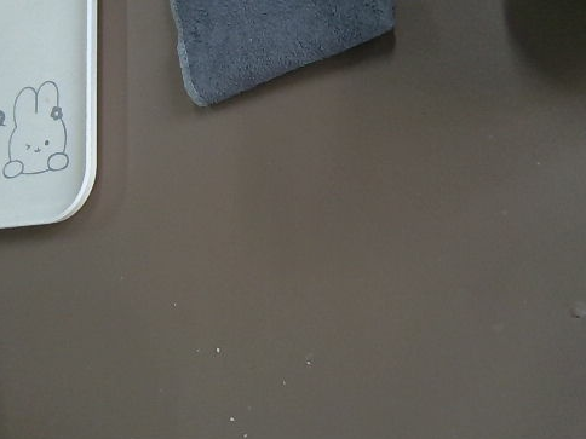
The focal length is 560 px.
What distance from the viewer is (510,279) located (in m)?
0.254

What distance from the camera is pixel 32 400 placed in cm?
37.1

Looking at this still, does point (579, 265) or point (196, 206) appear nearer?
point (579, 265)

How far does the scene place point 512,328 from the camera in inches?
9.92

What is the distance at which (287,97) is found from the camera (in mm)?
307

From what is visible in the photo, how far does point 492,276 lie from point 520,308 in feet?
0.060

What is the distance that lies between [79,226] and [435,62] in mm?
242

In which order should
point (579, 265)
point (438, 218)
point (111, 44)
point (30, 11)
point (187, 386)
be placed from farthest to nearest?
point (30, 11), point (111, 44), point (187, 386), point (438, 218), point (579, 265)

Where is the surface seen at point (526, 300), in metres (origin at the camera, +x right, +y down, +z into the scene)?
(0.104, 0.036, 0.251)

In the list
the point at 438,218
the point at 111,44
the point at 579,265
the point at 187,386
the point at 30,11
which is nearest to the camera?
the point at 579,265

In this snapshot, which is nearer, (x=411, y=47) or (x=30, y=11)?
(x=411, y=47)

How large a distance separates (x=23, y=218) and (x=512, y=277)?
31.0 cm

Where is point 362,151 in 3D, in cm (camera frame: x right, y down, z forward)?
(3.6, -3.5, 28.7)

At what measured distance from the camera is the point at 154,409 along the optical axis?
1.084ft

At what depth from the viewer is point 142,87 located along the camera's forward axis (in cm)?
35.1

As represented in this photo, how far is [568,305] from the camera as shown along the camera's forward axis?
0.243 meters

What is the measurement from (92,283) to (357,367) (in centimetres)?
17.8

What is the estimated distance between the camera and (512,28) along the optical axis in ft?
0.851

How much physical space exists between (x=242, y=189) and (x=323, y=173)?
4.9cm

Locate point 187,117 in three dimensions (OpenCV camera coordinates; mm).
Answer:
(-64, -61, 335)

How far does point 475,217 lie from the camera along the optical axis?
0.262m

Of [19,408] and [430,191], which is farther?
[19,408]

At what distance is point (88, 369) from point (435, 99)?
0.260 meters
